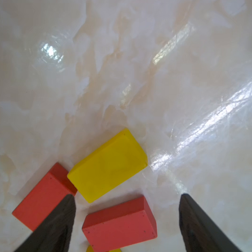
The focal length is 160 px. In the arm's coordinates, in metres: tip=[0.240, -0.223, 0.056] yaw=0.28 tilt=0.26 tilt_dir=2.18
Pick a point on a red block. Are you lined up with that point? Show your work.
Red block: pixel (118, 223)
Going straight down, the gripper lands at: (132, 171)
Offset right in the picture ≈ -0.011 m
Offset up in the picture ≈ -0.050 m
Picture right, in the arm's axes = (cos(yaw), sin(yaw)) = (cos(0.28), sin(0.28)) = (0.961, 0.276)
Picture up, in the arm's axes = (-sin(yaw), cos(yaw)) = (-0.276, 0.961)
Move = offset right × picture right + offset up × picture up = -0.011 × (0.961, 0.276) + (-0.050) × (-0.276, 0.961) = (0.003, -0.051) m
New position = tip + move = (0.240, -0.223) + (0.003, -0.051) = (0.243, -0.274) m
Distance to move = √(0.003² + (-0.051)²) = 0.051 m
Lined up (within 0.02 m)? 0.051 ≥ 0.02, so no
